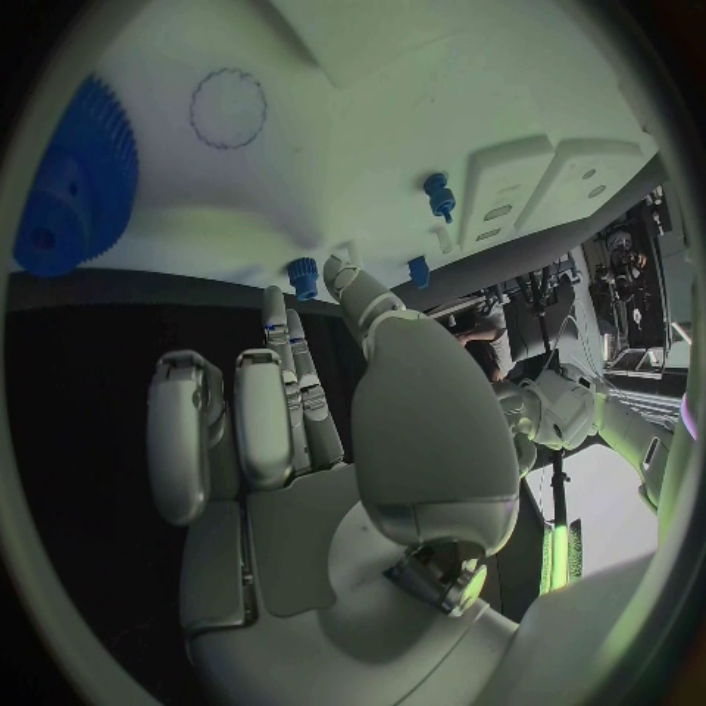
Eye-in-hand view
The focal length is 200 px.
- 2 inches — is point 471,187 closer than that to the camera?
- No.
- I want to know how far point 280,255 is from the camera. Give it in inches. Answer in a sentence.
- The depth of point 280,255 is 5 inches.
- Camera distance of point 237,153? Give it in inches. Answer in a sentence.
- Measured from the camera, point 237,153 is 2 inches away.
